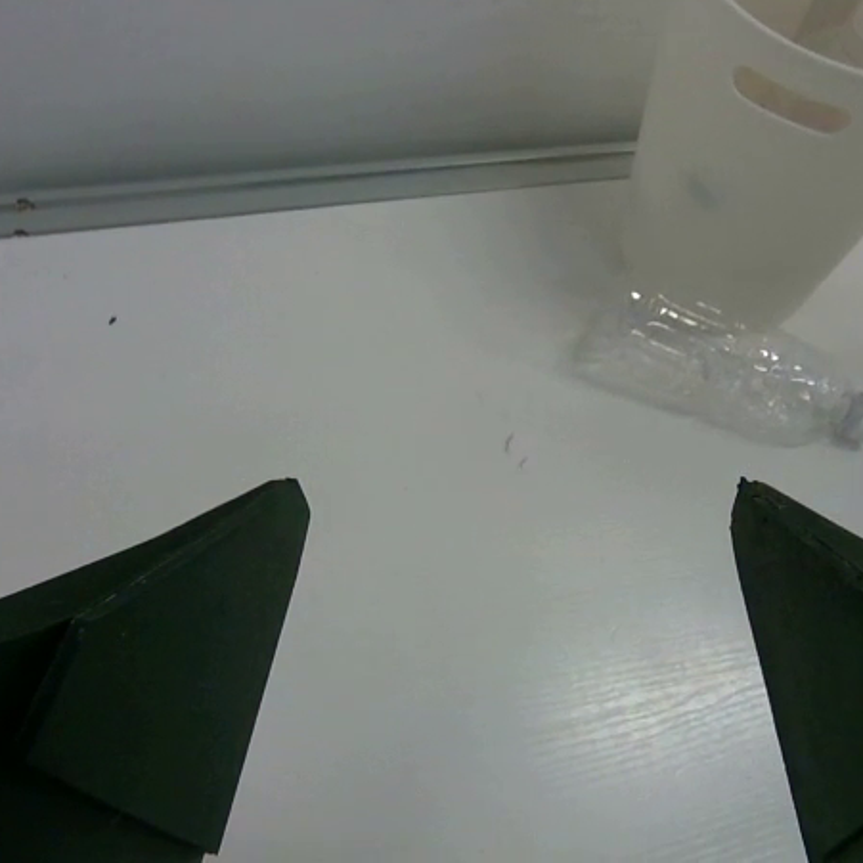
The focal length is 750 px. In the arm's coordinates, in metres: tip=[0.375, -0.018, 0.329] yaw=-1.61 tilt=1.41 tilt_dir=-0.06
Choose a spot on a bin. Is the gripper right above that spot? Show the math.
Bin: at (825, 155)
Going straight down, the gripper lands at: (480, 725)
Gap right in the image ≈ 0.164 m
Gap up in the image ≈ 0.242 m
Image right, in the arm's axes = (cos(yaw), sin(yaw)) = (cos(-1.61), sin(-1.61)) = (-0.039, -0.999)
Image up, in the arm's axes = (-sin(yaw), cos(yaw)) = (0.999, -0.039)
Move = gap right × image right + gap up × image up = 0.164 × (-0.039, -0.999) + 0.242 × (0.999, -0.039) = (0.235, -0.173) m
Target = tip + move = (0.375, -0.018) + (0.235, -0.173) = (0.610, -0.191) m
Distance to move = √(0.235² + (-0.173)²) = 0.292 m
Lined up (within 0.02 m)? 0.292 ≥ 0.02, so no
